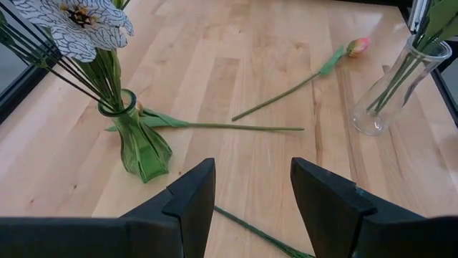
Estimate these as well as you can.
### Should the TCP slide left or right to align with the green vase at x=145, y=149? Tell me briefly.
The green vase at x=145, y=149 lies to the gripper's left.

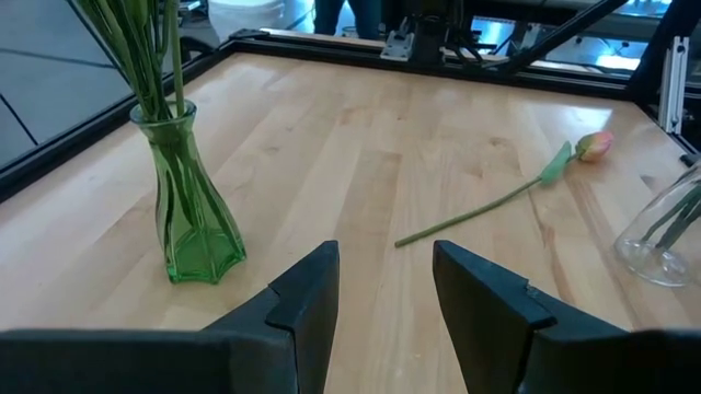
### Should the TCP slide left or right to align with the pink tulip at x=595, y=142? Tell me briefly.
The pink tulip at x=595, y=142 lies to the gripper's right.

